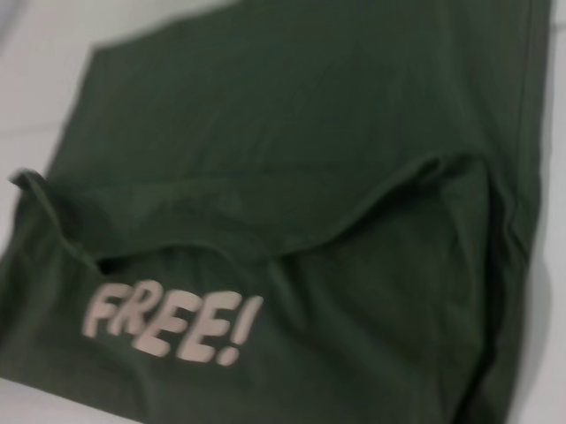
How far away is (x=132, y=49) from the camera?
0.657 m

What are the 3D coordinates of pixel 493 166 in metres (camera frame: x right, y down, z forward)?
(0.126, -0.029, 0.331)

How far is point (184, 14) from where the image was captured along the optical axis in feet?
2.065

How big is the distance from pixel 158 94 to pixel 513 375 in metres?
0.449

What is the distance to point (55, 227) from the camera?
0.557 metres

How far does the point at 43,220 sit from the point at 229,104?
9.56 inches

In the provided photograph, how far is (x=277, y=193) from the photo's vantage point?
41.5 centimetres

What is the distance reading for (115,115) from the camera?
1.986 feet

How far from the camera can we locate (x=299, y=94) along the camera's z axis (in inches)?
18.05

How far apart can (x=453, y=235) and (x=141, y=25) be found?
517 millimetres

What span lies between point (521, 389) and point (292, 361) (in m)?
0.134

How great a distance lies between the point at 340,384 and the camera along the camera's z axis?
316 mm

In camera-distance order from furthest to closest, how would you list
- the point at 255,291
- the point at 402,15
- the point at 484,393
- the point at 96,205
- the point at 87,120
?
1. the point at 87,120
2. the point at 96,205
3. the point at 402,15
4. the point at 255,291
5. the point at 484,393

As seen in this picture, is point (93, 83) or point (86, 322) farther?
point (93, 83)

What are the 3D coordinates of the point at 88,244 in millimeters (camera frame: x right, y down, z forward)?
(-191, 30, 517)

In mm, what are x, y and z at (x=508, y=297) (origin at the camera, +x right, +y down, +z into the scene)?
(118, 45, 289)

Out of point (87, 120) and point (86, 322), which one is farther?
point (87, 120)

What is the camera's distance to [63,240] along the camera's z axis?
1.755 ft

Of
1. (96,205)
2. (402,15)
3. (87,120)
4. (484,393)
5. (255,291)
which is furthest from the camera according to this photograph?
(87,120)

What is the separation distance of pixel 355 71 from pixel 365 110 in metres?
0.044

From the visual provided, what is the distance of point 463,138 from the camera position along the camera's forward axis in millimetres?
351

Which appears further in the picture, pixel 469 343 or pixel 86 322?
pixel 86 322

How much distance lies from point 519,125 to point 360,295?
145 mm
